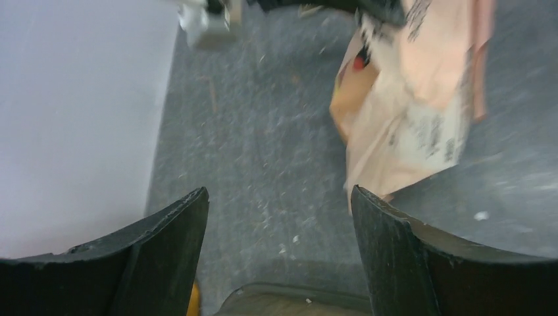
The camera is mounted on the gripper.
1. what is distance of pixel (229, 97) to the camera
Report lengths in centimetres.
50.0
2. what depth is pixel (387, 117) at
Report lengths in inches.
7.9
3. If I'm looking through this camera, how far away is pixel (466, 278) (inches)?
2.3
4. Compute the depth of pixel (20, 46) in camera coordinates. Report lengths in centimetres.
43.6
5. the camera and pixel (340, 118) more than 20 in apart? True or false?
False
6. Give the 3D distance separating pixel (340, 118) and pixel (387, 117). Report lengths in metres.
0.080
